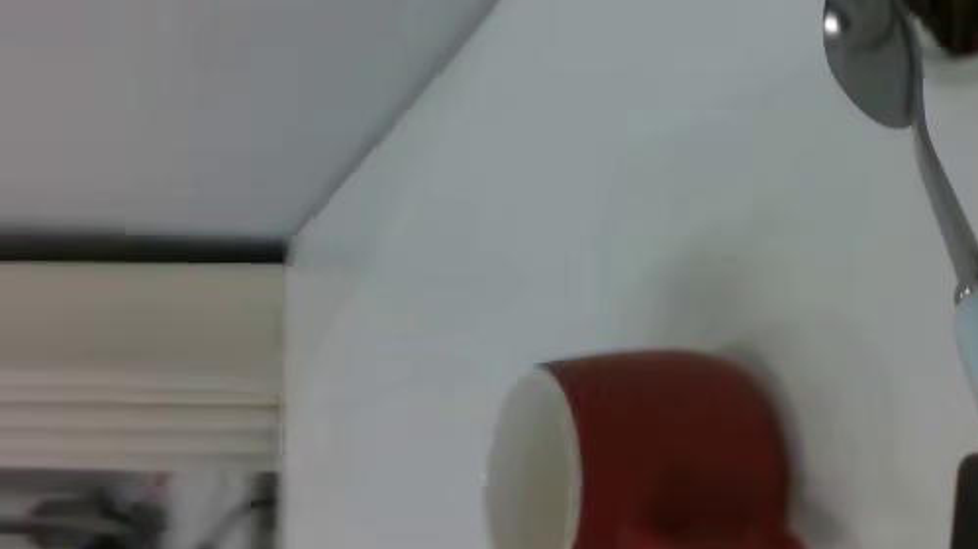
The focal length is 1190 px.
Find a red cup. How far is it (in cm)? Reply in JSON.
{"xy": [637, 467], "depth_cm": 38.6}
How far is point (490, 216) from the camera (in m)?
0.677
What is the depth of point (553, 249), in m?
0.605
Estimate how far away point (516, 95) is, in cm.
66.0
